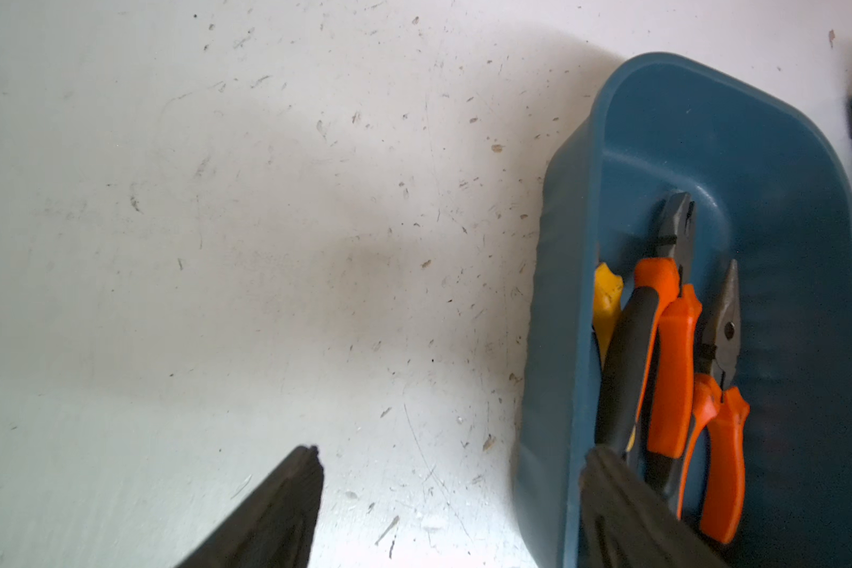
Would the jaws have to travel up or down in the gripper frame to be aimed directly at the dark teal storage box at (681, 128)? Up.
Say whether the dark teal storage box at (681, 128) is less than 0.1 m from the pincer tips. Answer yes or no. No.
